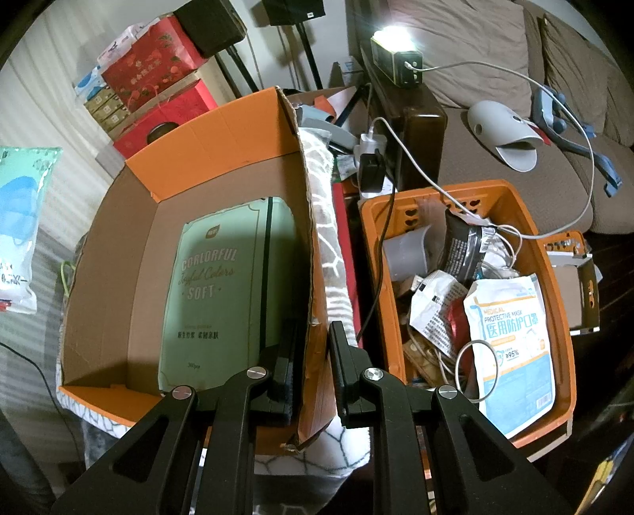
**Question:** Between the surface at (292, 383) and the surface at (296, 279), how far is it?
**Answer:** Approx. 6.8 centimeters.

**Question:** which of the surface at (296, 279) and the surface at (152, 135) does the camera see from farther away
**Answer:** The surface at (152, 135).

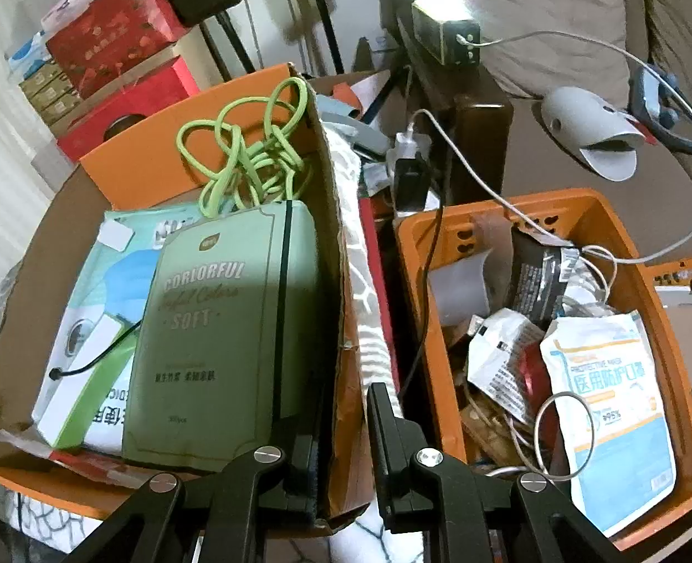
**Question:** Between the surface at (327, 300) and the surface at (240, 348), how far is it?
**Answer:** Approx. 3.9 centimeters.

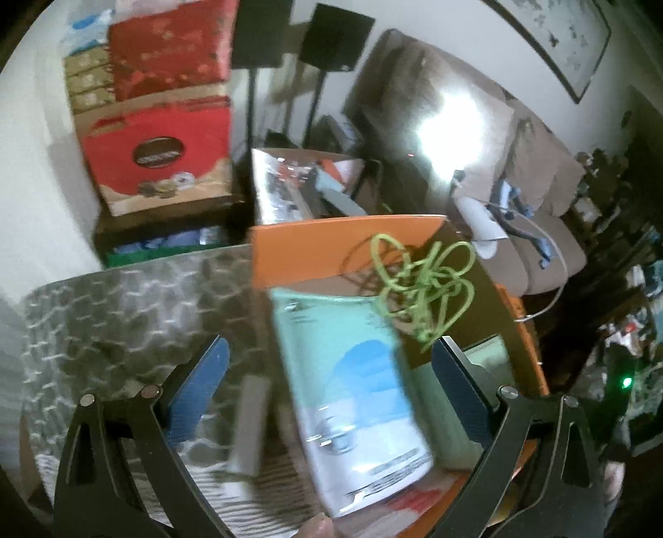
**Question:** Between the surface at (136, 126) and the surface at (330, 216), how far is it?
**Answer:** Approx. 48.7 centimeters.

